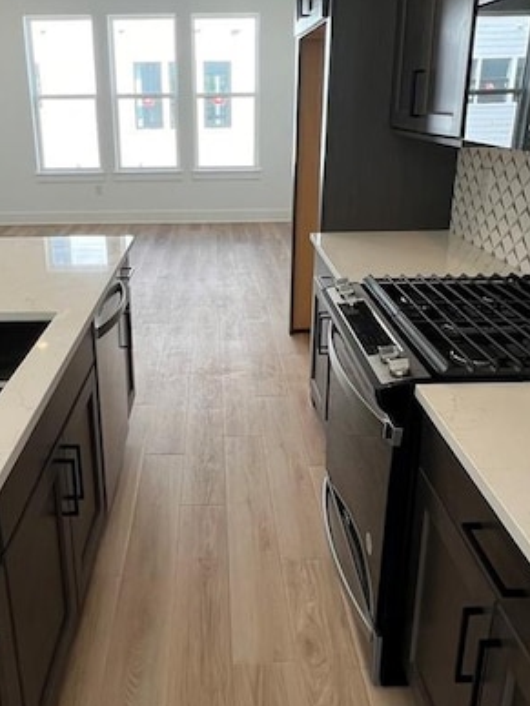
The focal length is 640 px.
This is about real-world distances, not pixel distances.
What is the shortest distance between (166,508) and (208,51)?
578 centimetres

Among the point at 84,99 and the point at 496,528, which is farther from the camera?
the point at 84,99

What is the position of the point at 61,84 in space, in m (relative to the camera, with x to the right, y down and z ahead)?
(-2.33, -3.07, 6.81)

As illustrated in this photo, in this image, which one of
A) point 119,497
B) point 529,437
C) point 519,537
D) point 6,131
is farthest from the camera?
point 6,131

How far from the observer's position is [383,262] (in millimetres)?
2452

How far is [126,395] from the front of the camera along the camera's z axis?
2.76 metres

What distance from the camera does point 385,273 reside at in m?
2.33

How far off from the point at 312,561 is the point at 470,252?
1.35 meters

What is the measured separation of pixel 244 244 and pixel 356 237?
3.73 m

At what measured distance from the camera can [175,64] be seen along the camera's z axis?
22.2ft

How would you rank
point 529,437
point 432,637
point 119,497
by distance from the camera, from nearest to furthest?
point 529,437
point 432,637
point 119,497

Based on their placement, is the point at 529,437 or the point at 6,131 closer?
the point at 529,437

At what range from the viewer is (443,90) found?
216cm

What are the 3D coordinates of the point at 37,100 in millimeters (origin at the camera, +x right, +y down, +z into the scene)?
(-2608, -2897, 6830)

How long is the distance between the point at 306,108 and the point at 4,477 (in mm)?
2974

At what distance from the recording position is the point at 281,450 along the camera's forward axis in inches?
117

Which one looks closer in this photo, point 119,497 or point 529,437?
point 529,437

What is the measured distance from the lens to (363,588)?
6.08ft

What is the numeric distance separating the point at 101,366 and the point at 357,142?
5.00 feet

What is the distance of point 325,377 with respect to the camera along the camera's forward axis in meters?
2.72

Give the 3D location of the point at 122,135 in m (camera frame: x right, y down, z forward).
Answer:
(-1.66, -2.54, 7.03)

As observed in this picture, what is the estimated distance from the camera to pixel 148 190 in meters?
7.25

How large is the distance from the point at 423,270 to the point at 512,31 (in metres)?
0.90
